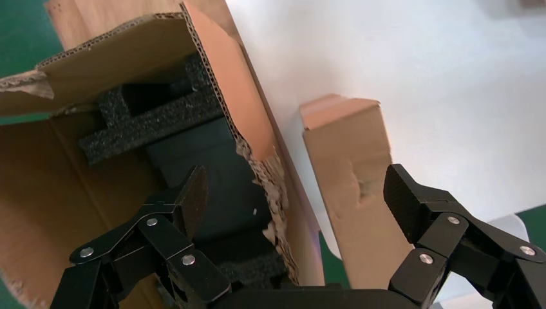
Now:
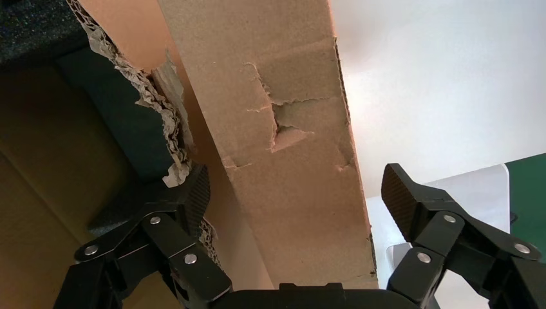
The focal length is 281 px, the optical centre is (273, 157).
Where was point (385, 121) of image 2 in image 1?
hidden
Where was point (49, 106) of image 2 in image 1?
[131, 183]
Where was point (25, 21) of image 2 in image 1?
[141, 126]
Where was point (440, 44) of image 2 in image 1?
[435, 125]
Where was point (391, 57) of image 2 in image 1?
[399, 136]
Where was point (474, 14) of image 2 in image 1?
[456, 104]
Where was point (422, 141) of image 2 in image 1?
hidden
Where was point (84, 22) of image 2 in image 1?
[235, 138]
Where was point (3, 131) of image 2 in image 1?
[101, 205]
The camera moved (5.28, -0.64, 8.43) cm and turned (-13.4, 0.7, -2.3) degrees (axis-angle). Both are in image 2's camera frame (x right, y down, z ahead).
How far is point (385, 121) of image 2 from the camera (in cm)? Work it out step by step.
In image 1: hidden, so can't triangulate
Depth by eye ≈ 34.4 cm
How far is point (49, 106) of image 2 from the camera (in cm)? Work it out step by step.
In image 1: (131, 183)
Lens distortion: small
Corrected for the turn = (131, 183) rotated by (13.4, -0.7, 2.3) degrees = (126, 111)
Parallax in x = 126 - 49 = 77 px
Pixels from centre = 126 - 273 = -147 px
Depth = (focal length × move right - pixels from centre × move ahead) / parallax = (281 × 5.28 - (-147) × 8.43) / 77 = (1483.68 - (-1239.21)) / 77 = 2722.89 / 77 = 35.4 cm
